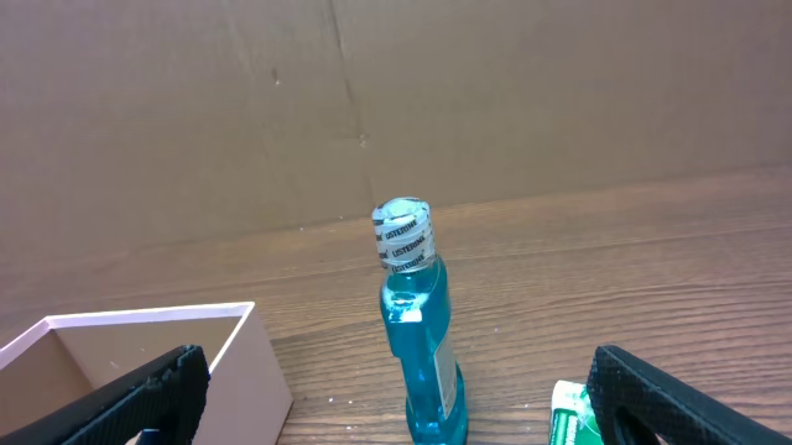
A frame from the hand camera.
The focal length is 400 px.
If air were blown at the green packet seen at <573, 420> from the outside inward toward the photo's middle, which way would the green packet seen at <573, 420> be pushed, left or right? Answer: left
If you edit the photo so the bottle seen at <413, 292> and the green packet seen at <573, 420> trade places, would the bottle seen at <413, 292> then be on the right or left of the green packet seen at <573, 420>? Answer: right
